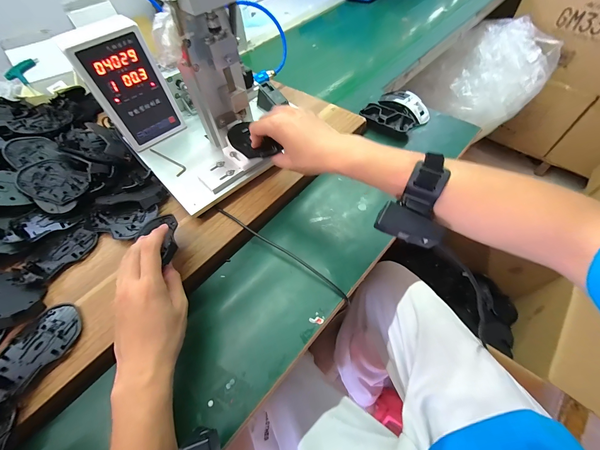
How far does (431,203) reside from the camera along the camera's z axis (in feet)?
0.953

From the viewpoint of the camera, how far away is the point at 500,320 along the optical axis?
2.911 ft

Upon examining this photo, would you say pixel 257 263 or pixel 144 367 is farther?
pixel 257 263

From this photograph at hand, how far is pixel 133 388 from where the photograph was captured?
25.5 centimetres

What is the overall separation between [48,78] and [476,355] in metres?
1.168

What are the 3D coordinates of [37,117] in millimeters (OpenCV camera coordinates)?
(-559, -229, 567)

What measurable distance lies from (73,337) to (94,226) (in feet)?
0.583

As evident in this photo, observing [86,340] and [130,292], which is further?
[86,340]

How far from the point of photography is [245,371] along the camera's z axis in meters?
0.330

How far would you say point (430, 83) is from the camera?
1066mm

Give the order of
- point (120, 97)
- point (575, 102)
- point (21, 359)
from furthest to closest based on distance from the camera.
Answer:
1. point (575, 102)
2. point (120, 97)
3. point (21, 359)

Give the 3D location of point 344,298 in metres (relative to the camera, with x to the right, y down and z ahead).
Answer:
(0.063, 0.104, 0.376)

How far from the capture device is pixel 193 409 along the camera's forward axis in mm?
315

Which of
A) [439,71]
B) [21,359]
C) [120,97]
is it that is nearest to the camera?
[21,359]

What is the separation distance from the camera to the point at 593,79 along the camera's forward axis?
42.97 inches

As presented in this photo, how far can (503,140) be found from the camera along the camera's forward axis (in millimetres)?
1447

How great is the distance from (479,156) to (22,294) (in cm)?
187.6

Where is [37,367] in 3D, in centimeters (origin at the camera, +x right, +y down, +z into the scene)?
(-30.2, 16.4, 30.6)

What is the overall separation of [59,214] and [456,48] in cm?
131.2

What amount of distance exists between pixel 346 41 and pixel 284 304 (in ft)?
3.653

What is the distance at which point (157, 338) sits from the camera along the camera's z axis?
275mm

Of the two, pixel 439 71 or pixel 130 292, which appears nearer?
pixel 130 292

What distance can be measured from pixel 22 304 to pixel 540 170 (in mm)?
2064
